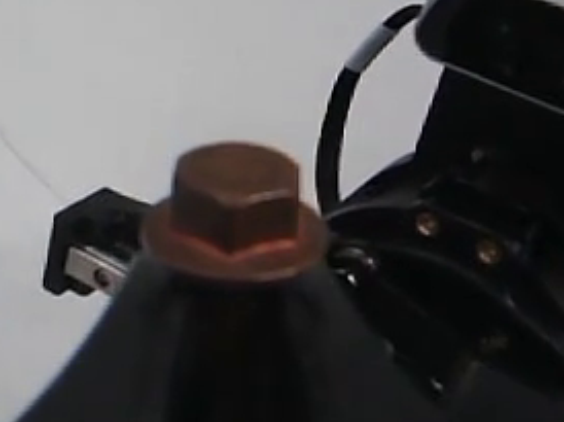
Guess how far pixel (204, 367) is from the lens.
[1] 102 millimeters
[2] 24 millimeters
[3] 49 millimeters
Answer: 1
In terms of distance to the camera, which is greater: pixel (266, 7) or pixel (532, 353)?
[1] pixel (532, 353)
[2] pixel (266, 7)
Answer: 2
So how far away from us is pixel (346, 326) in this picture?
[1] 27 millimeters
[2] 65 millimeters
[3] 42 millimeters
[4] 101 millimeters
Answer: 4
Going by depth from the camera, is pixel (560, 73) the nearer one relative to pixel (297, 239)?
[1] No
[2] Yes
Answer: 1
Please give distance of pixel (346, 326) from pixel (204, 367).
[1] 28 millimeters
[2] 14 millimeters
Answer: 2
What's the camera's distance to pixel (194, 406)?
[1] 66 millimeters
[2] 42 millimeters
[3] 104 millimeters
Answer: 3
